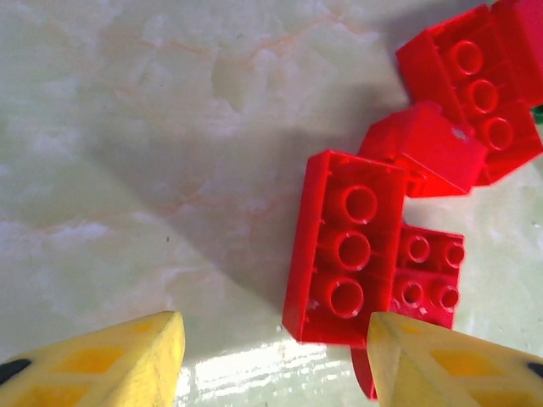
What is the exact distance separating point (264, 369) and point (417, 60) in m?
0.133

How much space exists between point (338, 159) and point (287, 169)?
0.024m

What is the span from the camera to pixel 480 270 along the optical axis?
152 mm

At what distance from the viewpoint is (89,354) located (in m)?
0.071

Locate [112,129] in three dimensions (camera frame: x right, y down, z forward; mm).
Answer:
(-55, -26, 114)

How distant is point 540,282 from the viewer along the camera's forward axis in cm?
16.1

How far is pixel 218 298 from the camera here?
4.83 inches

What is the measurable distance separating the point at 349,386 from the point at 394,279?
52 millimetres

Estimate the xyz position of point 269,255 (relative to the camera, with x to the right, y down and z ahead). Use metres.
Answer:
(-0.001, 0.020, 0.128)

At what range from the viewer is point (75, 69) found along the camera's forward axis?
0.112 metres

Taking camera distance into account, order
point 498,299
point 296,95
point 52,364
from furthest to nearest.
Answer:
1. point 498,299
2. point 296,95
3. point 52,364

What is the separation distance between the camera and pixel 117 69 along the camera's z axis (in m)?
0.115

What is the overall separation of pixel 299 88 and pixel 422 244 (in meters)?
0.075

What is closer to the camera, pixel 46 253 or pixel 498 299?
pixel 46 253

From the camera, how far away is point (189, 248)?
0.120m

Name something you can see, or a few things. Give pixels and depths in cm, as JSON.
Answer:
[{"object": "long red brick", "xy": [344, 245], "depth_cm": 11.8}]

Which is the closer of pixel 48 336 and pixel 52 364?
pixel 52 364

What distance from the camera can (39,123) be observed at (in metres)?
0.109
